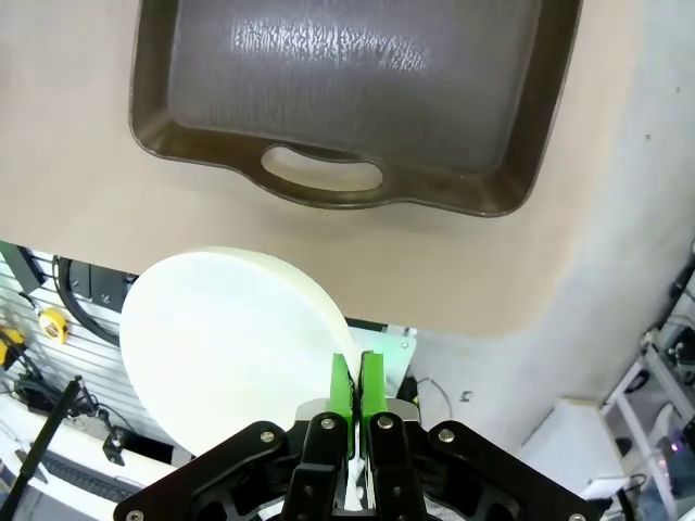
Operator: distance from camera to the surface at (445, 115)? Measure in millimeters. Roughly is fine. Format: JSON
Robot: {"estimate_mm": 253}
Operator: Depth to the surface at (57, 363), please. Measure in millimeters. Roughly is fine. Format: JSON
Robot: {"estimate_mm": 622}
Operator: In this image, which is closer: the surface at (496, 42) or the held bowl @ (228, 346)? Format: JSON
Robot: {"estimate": "held bowl @ (228, 346)"}
